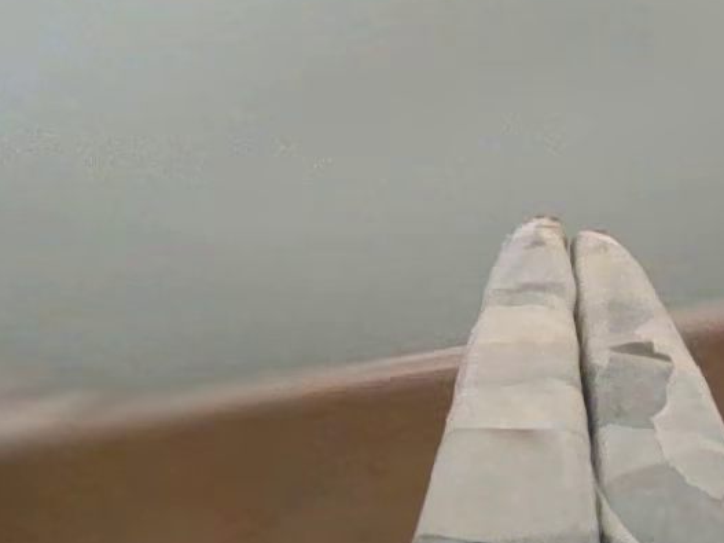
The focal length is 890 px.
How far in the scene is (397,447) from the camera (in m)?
0.95

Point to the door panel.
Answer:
(423, 11)

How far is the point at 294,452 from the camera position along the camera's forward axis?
3.196 ft

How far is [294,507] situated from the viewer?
955 mm

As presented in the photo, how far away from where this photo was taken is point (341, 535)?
36.83 inches

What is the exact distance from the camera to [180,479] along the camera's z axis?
993 mm

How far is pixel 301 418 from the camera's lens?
983 mm
